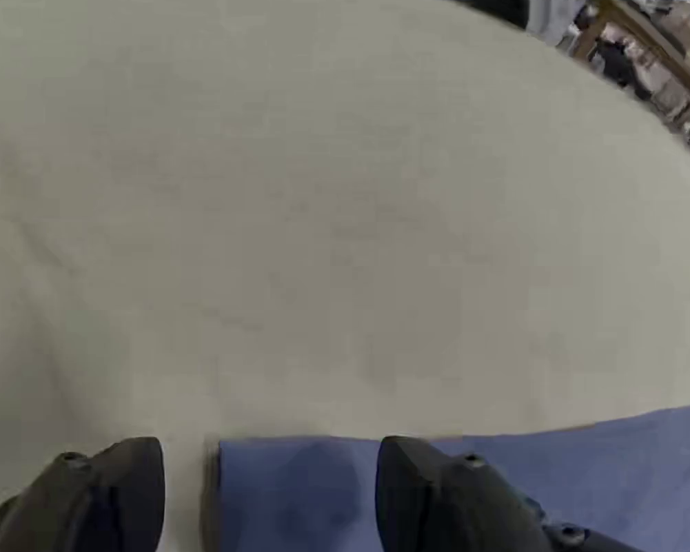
Give me the range from the camera to the spot at x=225, y=54.
A) 49.4 centimeters B) 12.6 centimeters C) 25.0 centimeters
-> C
Give me the range from the camera to the spot at x=168, y=233.
A) 15.8 centimeters B) 9.8 centimeters C) 25.7 centimeters
-> A
Give me the range from the camera to the spot at x=493, y=436.
A) 10.9 centimeters B) 16.7 centimeters
-> B
Give me the range from the camera to the spot at x=546, y=324.
A) 21.6 centimeters B) 36.5 centimeters
-> A
Give me the range from the camera to the spot at x=447, y=95.
A) 60.3 centimeters B) 32.6 centimeters
-> B
